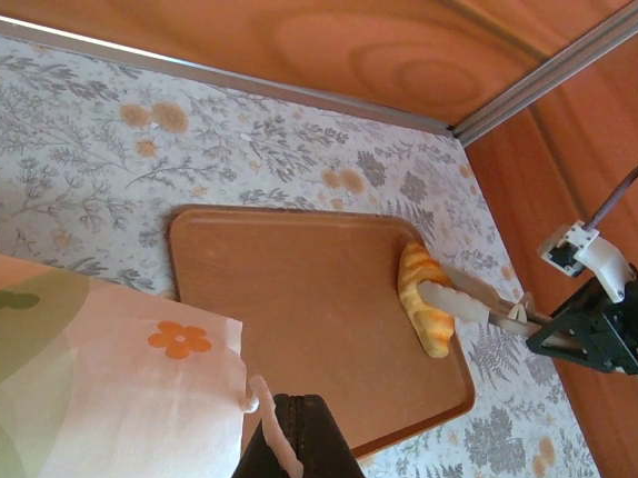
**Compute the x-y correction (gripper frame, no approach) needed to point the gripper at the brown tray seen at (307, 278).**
right: 1.7 centimeters / down: 15.7 centimeters

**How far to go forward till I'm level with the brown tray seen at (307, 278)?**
36.0 centimeters

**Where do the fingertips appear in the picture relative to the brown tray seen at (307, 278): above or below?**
below

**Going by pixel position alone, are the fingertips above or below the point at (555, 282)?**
below

